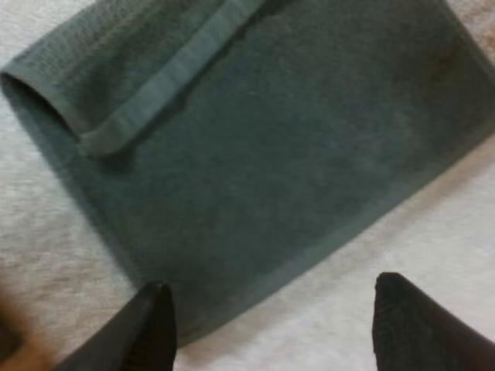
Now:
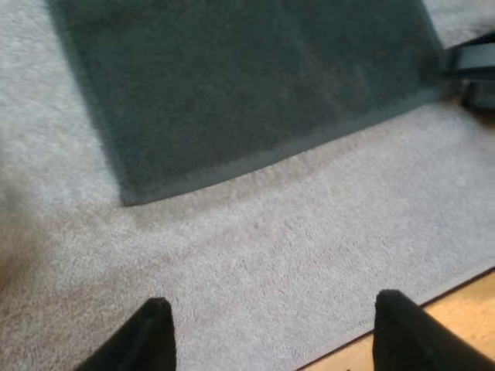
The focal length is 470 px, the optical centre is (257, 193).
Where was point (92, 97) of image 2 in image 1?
[106, 237]
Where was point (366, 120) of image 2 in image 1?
[422, 175]
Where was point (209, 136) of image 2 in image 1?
[244, 245]
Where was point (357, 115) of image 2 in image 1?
[409, 173]
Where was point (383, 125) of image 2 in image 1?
[442, 177]
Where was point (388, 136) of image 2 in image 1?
[452, 188]
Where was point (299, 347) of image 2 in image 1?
out of view
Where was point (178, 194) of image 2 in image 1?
[223, 324]
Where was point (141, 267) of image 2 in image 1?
out of view
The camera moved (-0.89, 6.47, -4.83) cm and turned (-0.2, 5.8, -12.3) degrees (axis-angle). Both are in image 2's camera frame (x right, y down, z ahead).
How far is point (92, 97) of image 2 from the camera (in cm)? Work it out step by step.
In image 1: (106, 237)
Lens distortion: small
With the camera's turn undone = (106, 237) rotated by (0.2, -5.8, 12.3) degrees = (46, 197)
Disparity in y = 197 − 97 = 100 px
Pixels from centre = 197 − 193 = 4 px
Depth = (focal length × move down − pixels from centre × move ahead) / disparity = (470 × 6.47 − 4 × (-4.83)) / 100 = (3040.9 − (-19.32)) / 100 = 3060.22 / 100 = 30.6 cm
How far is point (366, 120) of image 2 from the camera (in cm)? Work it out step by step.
In image 1: (422, 175)
Lens distortion: small
With the camera's turn undone = (422, 175) rotated by (0.2, -5.8, 12.3) degrees = (371, 203)
Disparity in y = 203 − 120 = 83 px
Pixels from centre = 203 − 193 = 10 px
Depth = (focal length × move down − pixels from centre × move ahead) / disparity = (470 × 6.47 − 10 × (-4.83)) / 83 = (3040.9 − (-48.3)) / 83 = 3089.2 / 83 = 37.2 cm
